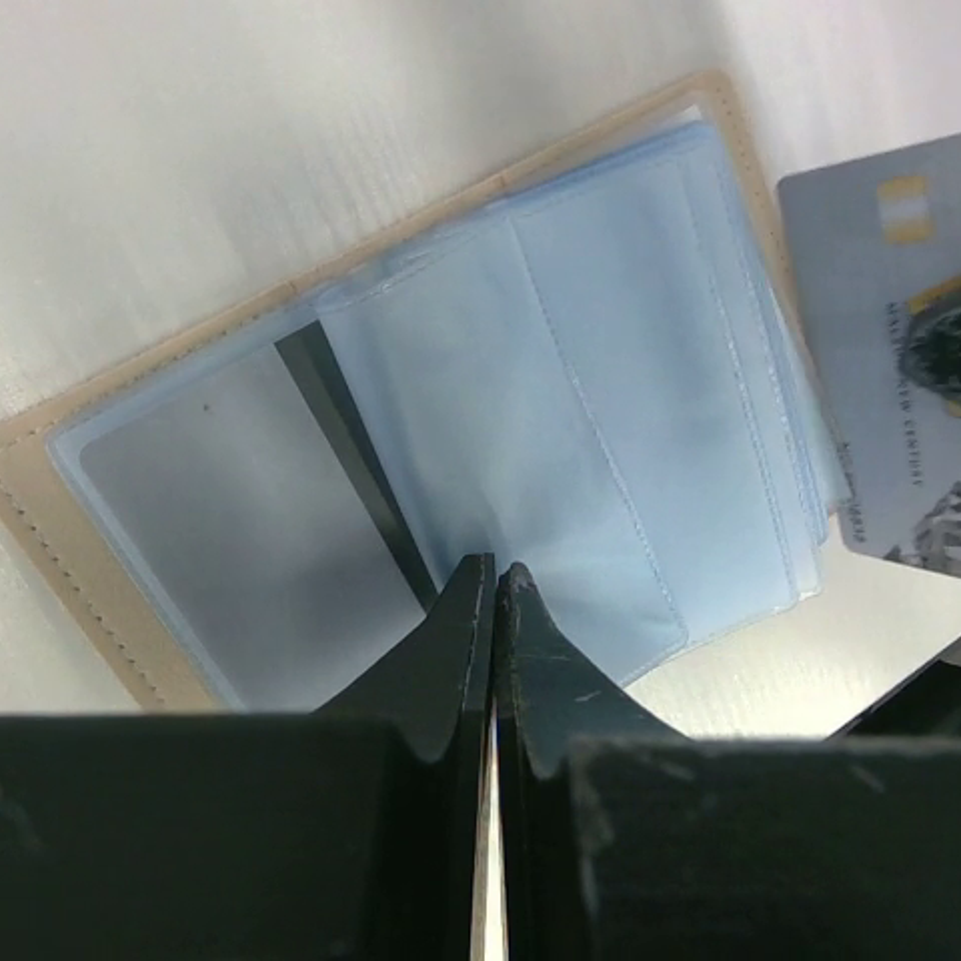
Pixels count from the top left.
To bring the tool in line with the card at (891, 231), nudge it right.
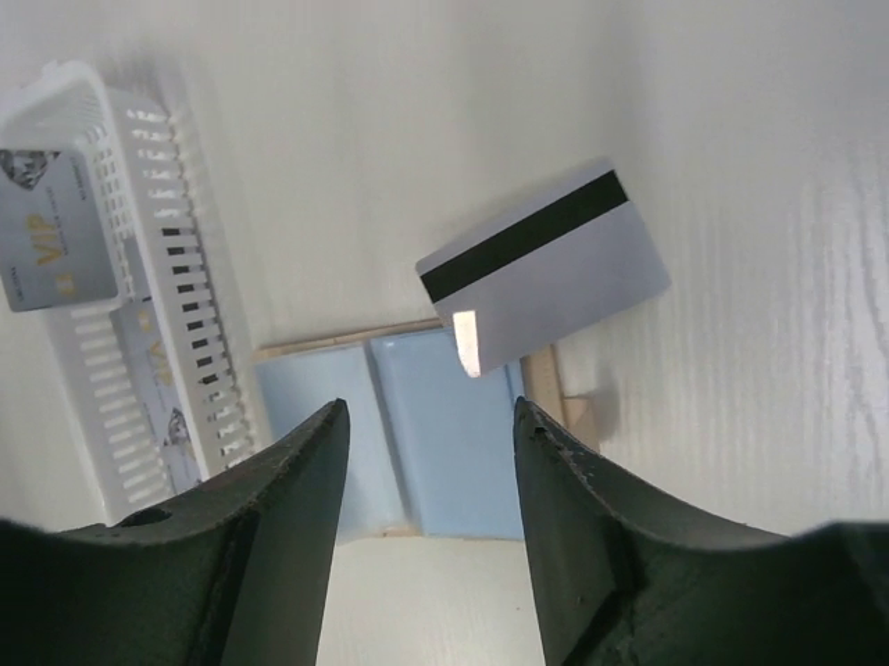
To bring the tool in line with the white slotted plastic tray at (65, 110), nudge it left.
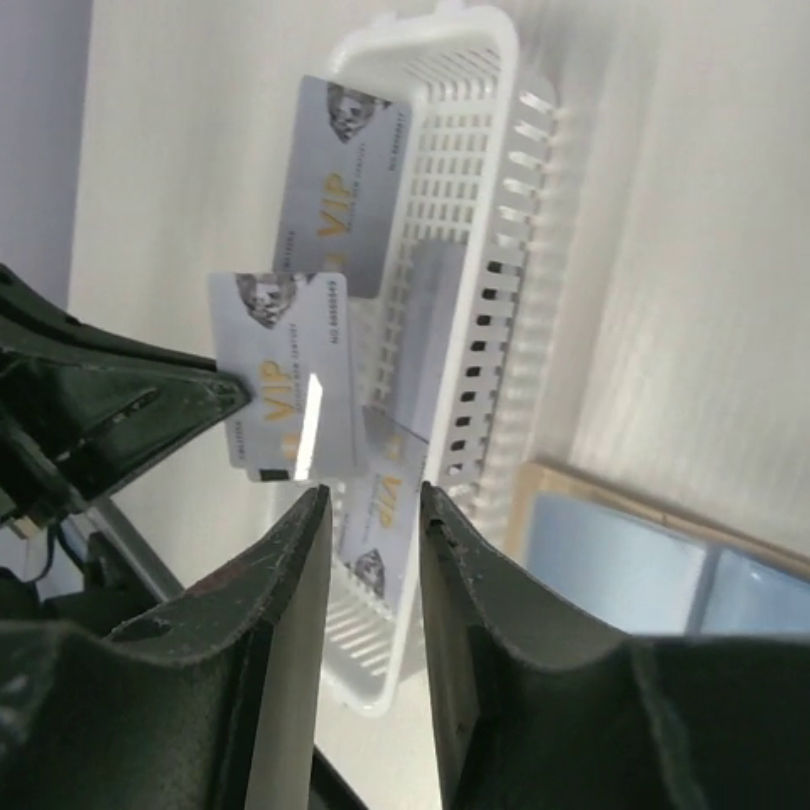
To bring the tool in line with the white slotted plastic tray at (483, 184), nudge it right.
